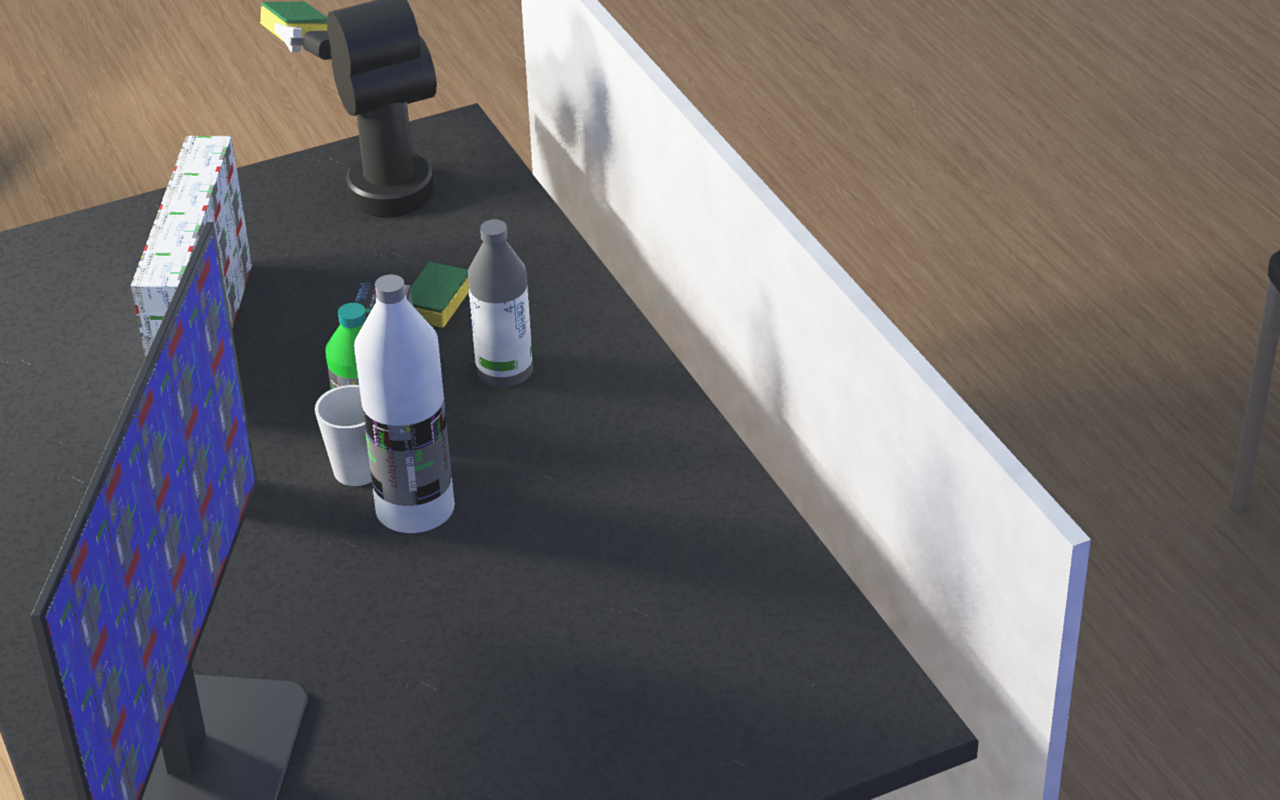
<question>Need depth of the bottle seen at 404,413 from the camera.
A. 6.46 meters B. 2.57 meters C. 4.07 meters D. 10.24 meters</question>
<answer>B.</answer>
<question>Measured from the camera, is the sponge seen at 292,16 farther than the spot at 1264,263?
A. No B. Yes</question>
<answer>A.</answer>
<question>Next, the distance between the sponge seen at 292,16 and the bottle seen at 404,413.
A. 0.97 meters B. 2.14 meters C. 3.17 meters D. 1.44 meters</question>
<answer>A.</answer>
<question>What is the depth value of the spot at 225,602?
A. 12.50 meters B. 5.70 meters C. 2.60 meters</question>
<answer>C.</answer>
